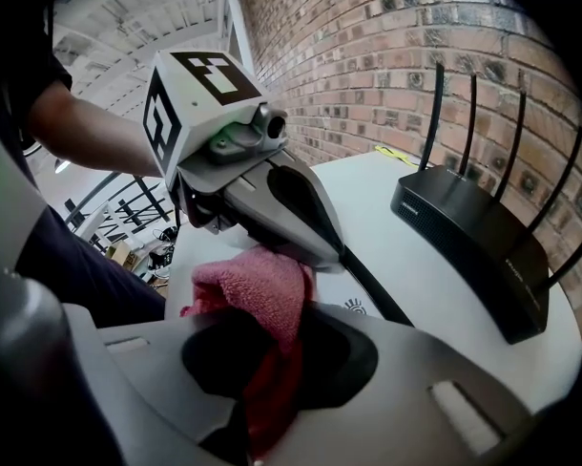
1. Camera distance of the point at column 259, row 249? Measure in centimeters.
The camera is 12 centimeters from the point at column 259, row 249.
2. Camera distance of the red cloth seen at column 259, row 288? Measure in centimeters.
The camera is 8 centimeters from the red cloth seen at column 259, row 288.
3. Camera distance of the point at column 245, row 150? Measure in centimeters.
The camera is 9 centimeters from the point at column 245, row 150.
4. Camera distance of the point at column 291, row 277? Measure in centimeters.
The camera is 10 centimeters from the point at column 291, row 277.
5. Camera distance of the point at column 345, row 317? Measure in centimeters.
The camera is 7 centimeters from the point at column 345, row 317.
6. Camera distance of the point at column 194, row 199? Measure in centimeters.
The camera is 9 centimeters from the point at column 194, row 199.
